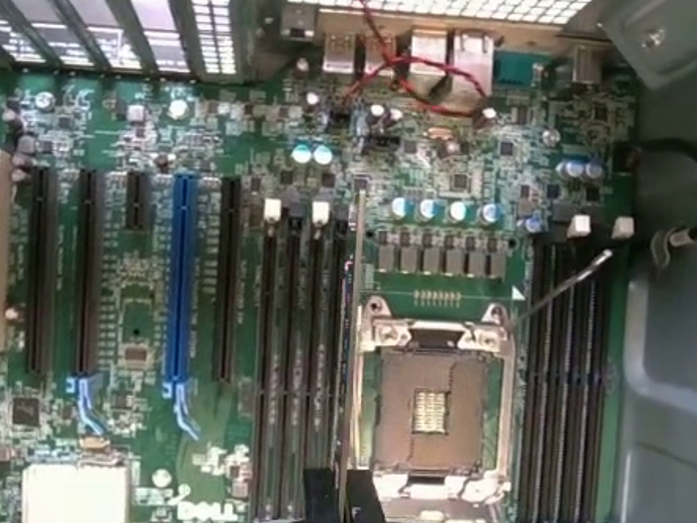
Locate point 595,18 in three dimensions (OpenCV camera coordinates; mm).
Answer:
(95, -94, 256)

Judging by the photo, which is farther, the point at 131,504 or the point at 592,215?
the point at 592,215

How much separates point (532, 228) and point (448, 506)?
0.435 feet

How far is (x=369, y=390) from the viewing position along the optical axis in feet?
0.924

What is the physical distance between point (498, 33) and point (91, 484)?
0.258 m

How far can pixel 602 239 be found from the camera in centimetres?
29.2

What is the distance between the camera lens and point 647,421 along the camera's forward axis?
28.3 centimetres

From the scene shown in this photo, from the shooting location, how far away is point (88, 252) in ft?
0.846

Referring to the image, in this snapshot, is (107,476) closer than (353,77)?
Yes

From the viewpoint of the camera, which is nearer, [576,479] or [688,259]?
[688,259]

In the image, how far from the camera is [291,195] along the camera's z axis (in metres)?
0.280

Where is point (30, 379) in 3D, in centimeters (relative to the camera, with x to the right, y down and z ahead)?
(-14.1, 5.2, 25.9)

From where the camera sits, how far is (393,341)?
0.917ft

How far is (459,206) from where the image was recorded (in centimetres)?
28.5

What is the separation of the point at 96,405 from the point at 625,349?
0.811 feet

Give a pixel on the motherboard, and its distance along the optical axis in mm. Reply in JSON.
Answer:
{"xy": [124, 322], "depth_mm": 267}

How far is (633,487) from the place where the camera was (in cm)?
28.6

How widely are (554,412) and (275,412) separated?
0.427 feet
